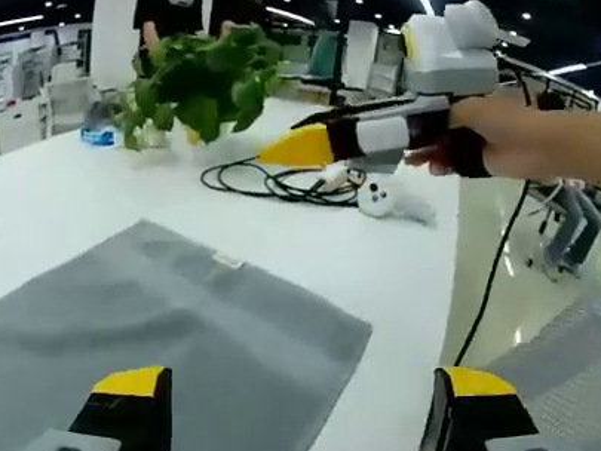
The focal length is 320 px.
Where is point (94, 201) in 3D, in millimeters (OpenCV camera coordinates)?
(-353, -42, 453)

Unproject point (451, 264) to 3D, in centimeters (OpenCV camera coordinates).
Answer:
(21.4, 5.6, 40.8)

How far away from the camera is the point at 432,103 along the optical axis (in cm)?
18.7

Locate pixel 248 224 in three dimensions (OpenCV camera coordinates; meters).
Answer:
(-0.074, -0.001, 0.444)

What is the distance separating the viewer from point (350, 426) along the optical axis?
0.199 metres

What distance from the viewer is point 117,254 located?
342 millimetres

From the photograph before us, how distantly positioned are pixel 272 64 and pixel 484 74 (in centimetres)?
54.2

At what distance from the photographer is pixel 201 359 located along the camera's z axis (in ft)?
0.780

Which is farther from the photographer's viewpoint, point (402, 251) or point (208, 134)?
point (208, 134)

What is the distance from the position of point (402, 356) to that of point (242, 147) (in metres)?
0.647

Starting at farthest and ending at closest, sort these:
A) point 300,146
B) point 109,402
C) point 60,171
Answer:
point 60,171
point 300,146
point 109,402

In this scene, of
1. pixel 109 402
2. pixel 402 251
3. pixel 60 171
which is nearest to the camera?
pixel 109 402

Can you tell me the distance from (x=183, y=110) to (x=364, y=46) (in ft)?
18.877

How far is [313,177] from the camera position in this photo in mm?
628

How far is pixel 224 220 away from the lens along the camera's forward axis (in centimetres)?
44.6

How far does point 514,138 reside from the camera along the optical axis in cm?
17.2

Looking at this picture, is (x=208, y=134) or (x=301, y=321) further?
(x=208, y=134)

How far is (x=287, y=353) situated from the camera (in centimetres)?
25.7

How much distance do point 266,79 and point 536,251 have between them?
2.794 meters

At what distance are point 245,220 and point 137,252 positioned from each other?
164 millimetres

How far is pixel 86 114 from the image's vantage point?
0.736 meters

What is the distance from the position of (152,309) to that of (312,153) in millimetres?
215

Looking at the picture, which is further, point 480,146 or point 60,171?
point 60,171
